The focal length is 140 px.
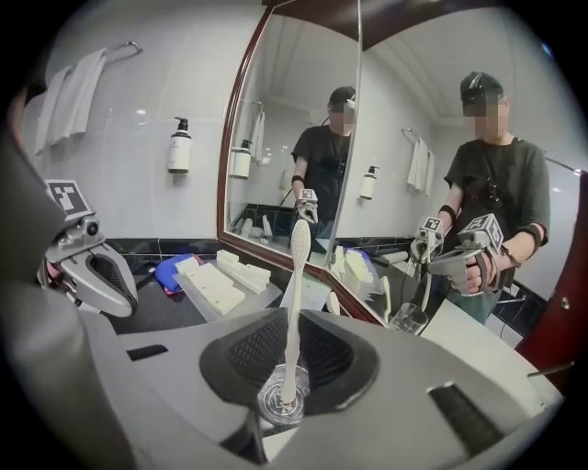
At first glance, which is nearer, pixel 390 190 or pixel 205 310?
pixel 205 310

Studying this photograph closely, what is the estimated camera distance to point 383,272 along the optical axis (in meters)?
0.615

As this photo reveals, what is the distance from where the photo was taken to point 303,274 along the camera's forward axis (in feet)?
0.936

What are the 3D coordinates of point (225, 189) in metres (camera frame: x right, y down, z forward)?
(-0.228, -0.163, 0.410)

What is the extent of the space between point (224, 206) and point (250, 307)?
1.083ft

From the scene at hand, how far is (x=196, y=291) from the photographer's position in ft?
0.937

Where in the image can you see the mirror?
(294, 111)

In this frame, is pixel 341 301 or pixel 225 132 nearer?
pixel 341 301

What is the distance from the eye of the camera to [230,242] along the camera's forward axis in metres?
0.446

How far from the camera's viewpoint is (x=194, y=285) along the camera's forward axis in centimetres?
30.1

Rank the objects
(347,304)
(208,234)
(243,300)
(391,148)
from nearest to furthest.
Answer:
(347,304)
(243,300)
(208,234)
(391,148)

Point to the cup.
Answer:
(265, 403)

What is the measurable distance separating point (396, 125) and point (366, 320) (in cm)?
106.4

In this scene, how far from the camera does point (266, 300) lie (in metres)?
0.330

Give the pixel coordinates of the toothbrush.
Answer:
(299, 246)

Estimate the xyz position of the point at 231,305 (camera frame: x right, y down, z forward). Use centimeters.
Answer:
(-14.4, 14.8, 27.8)

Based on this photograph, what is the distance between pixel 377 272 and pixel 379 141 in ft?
2.287

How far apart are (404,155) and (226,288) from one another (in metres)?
1.206

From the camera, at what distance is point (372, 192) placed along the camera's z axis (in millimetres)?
613

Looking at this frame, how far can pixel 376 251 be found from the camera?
929 millimetres
